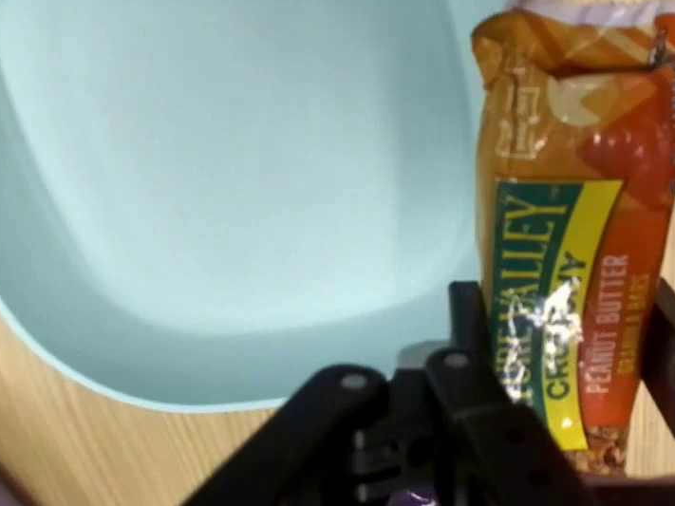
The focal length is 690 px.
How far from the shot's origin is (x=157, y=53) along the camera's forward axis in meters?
0.235

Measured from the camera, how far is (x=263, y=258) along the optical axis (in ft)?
0.875

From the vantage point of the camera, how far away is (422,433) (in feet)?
0.379

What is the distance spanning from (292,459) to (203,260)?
176 millimetres

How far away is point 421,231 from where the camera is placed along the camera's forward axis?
0.840 feet

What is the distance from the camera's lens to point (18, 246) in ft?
0.832

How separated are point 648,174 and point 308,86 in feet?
0.446

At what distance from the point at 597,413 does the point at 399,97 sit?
0.129 m

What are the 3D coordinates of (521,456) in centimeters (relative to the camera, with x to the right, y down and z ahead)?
(2.4, 2.6, 8.7)

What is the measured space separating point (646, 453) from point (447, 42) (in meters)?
0.205

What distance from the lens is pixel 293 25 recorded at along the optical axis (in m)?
0.226

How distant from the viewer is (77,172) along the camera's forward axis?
0.839 ft

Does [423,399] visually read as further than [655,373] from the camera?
No

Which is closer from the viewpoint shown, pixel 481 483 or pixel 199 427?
pixel 481 483

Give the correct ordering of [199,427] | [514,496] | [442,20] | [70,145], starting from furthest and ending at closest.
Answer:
[199,427] → [70,145] → [442,20] → [514,496]

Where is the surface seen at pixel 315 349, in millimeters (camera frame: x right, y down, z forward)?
(-8, 38, 273)

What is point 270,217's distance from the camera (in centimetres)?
25.9

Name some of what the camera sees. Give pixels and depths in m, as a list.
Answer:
- orange granola bar (578, 154): 0.125 m
